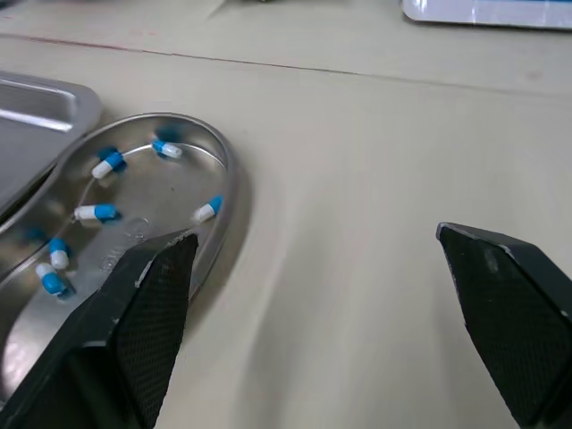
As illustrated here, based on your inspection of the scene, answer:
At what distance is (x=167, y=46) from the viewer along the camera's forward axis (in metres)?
0.322

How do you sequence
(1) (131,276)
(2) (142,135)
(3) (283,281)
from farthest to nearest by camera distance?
1. (2) (142,135)
2. (3) (283,281)
3. (1) (131,276)

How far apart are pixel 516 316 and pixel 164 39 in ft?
1.194

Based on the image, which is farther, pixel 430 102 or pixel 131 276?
pixel 430 102

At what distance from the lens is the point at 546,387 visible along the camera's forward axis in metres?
0.061

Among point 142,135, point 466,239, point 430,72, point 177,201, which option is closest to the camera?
point 466,239

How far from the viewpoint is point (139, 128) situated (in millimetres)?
227

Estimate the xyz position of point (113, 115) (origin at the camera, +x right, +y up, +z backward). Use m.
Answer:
(-0.129, 0.075, -0.258)

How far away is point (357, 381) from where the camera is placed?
132 mm

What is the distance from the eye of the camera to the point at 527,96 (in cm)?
23.5

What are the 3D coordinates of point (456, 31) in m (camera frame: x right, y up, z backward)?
(0.148, 0.161, -0.298)

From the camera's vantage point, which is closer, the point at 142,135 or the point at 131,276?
the point at 131,276

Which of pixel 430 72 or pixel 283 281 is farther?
pixel 430 72

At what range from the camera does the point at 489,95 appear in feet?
0.785

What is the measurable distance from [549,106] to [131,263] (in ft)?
0.889

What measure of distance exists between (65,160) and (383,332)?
19.8cm

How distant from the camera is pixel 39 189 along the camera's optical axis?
191 millimetres

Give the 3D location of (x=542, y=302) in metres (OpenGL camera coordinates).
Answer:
(0.046, -0.015, -0.061)

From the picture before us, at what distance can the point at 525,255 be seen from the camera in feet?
0.230

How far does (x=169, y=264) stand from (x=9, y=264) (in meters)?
0.152

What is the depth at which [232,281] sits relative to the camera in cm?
16.2

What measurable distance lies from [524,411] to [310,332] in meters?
0.087

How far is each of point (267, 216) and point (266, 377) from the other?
0.080 metres
